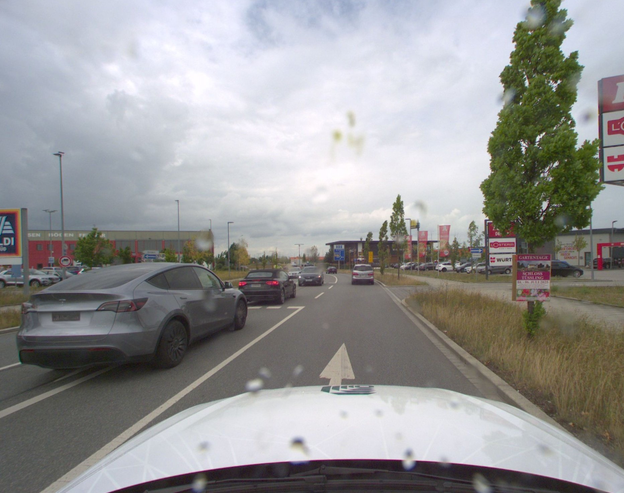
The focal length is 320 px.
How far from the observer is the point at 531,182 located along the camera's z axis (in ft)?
18.5

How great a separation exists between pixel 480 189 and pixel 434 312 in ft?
11.6

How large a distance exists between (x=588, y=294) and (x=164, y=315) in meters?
14.9

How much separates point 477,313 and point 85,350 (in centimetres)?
799

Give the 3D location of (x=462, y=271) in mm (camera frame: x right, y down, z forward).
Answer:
(23266, 3818, 47965)

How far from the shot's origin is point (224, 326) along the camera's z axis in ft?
24.2

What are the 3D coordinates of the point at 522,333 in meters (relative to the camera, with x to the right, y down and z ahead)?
(3.96, 1.62, 5.65)

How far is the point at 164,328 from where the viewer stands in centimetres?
491

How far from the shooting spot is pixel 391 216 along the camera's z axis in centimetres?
2669

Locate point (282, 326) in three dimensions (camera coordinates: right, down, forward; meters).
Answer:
(-0.73, 2.01, 8.25)

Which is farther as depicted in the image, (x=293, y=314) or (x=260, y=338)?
(x=293, y=314)

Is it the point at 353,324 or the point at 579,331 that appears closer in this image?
the point at 579,331

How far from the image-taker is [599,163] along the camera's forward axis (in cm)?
489

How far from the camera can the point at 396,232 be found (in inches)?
1024

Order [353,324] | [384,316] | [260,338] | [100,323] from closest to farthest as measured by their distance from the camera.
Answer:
[100,323], [260,338], [353,324], [384,316]

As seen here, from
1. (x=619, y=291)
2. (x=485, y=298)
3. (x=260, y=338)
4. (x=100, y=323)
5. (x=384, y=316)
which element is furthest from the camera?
(x=619, y=291)

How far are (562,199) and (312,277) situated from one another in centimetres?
1939

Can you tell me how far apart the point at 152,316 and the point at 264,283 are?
791 centimetres

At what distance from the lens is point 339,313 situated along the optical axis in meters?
10.1

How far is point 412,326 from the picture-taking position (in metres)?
7.75

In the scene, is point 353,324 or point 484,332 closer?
point 484,332

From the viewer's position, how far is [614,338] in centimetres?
491

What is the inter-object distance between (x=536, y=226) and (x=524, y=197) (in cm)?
55
